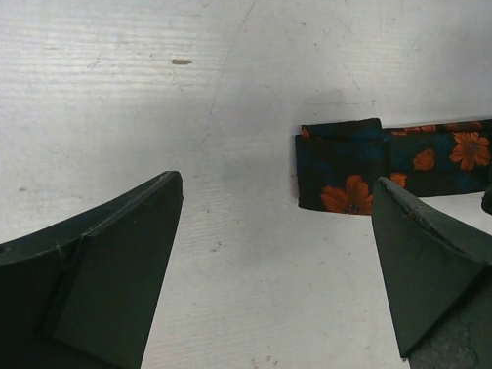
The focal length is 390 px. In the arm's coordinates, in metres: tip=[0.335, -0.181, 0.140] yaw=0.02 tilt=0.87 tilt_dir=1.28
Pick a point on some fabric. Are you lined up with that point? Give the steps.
Fabric: at (431, 159)
Going straight down, the gripper lands at: (223, 151)
Error right in the image ≈ 0.165 m
Error up in the image ≈ -0.009 m
Image right, in the arm's axes = (cos(yaw), sin(yaw)) = (cos(0.02), sin(0.02)) = (1.000, 0.020)
Image up, in the arm's axes = (-sin(yaw), cos(yaw)) = (-0.020, 1.000)
Move = error right · image right + error up · image up = 0.165 · (1.000, 0.020) + (-0.009) · (-0.020, 1.000) = (0.165, -0.006) m
Target = tip + move = (0.335, -0.181) + (0.165, -0.006) = (0.500, -0.187) m
Length of the move = √(0.165² + (-0.006)²) = 0.165 m
Lined up (within 0.02 m)? 0.165 ≥ 0.02, so no
